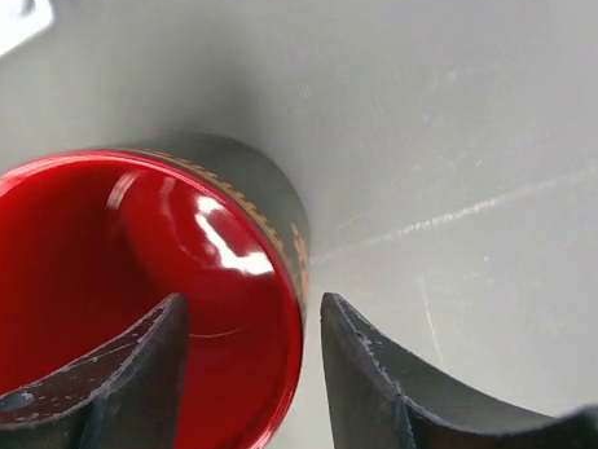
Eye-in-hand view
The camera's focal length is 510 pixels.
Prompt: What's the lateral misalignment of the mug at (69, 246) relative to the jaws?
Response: 2.9 in to the left or so.

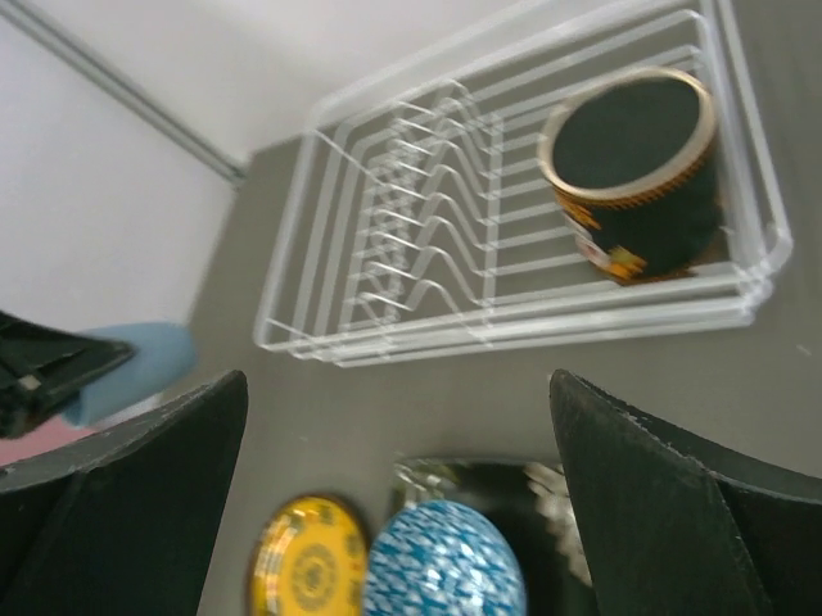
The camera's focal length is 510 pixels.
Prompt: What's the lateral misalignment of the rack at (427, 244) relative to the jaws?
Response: 0.9 in to the right or so.

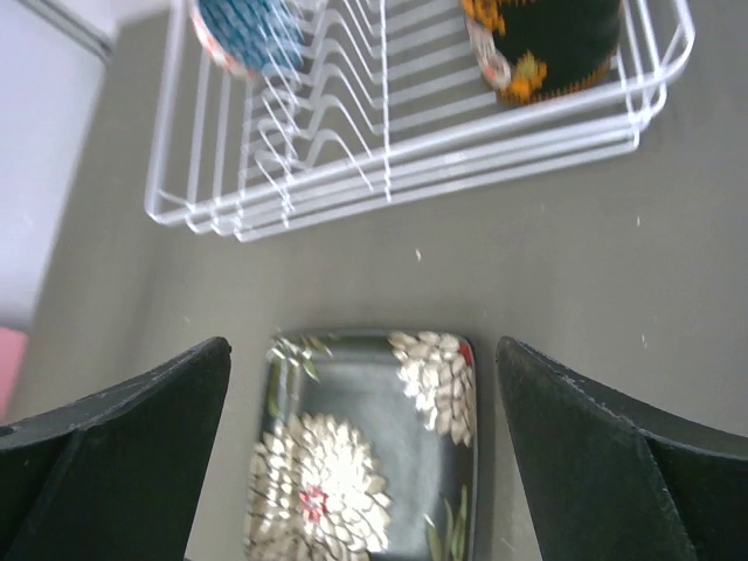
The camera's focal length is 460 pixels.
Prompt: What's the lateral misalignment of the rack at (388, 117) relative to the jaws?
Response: 0.7 in to the right or so.

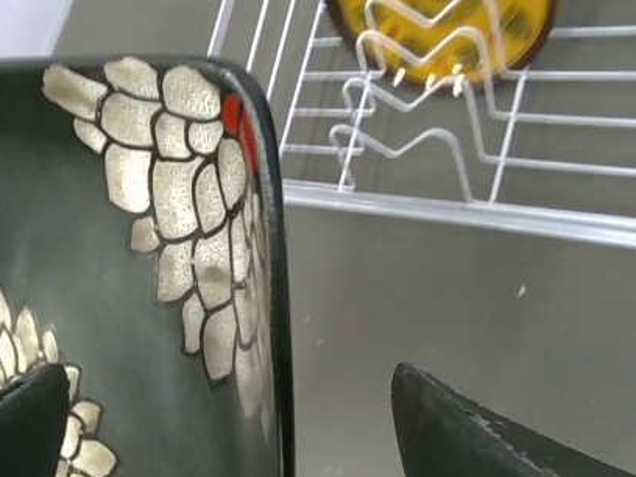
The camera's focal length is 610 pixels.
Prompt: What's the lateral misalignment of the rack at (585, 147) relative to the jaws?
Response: 8.8 in to the right or so.

